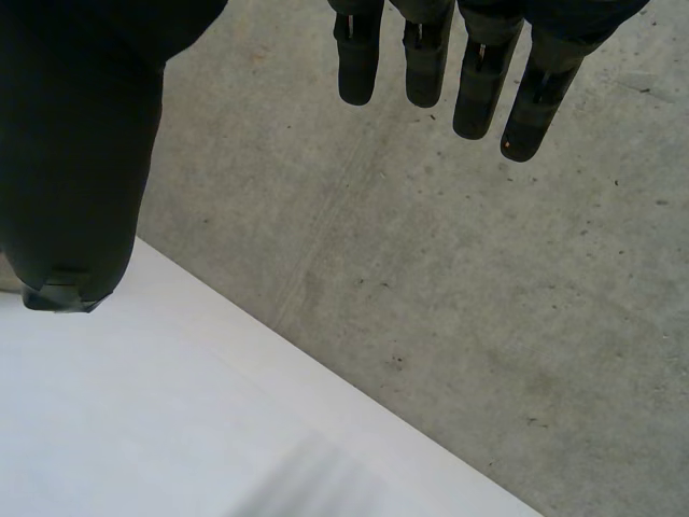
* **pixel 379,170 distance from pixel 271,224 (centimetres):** 20.6
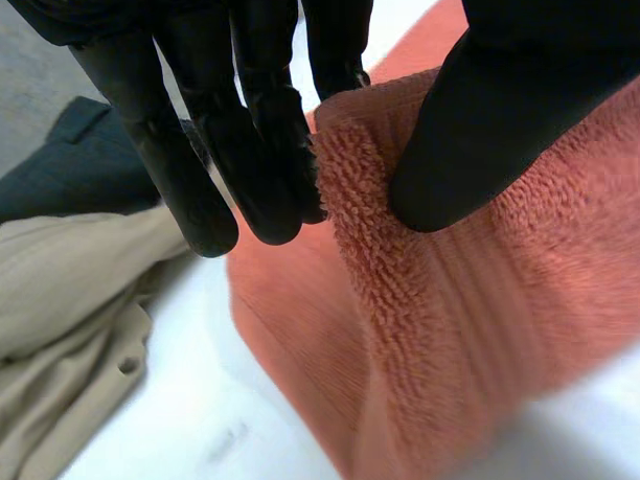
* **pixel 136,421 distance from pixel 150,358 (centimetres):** 4.6
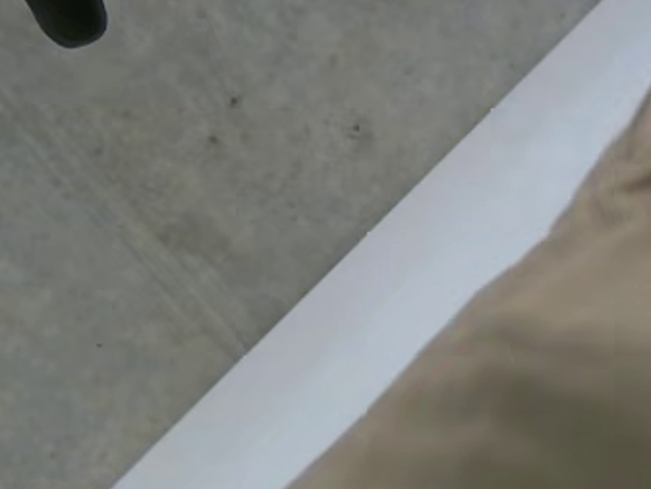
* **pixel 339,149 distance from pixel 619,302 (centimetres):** 41.6
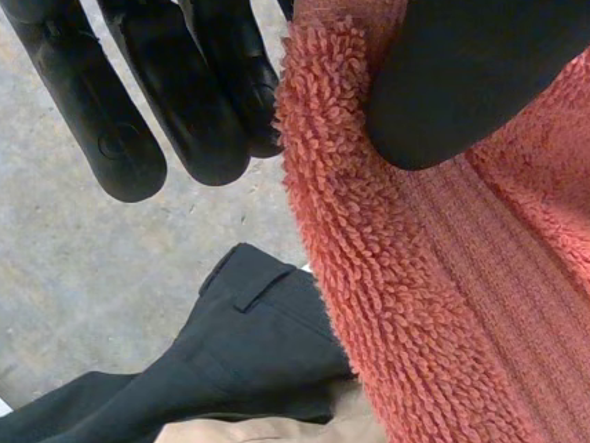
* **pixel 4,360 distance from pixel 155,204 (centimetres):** 25.7
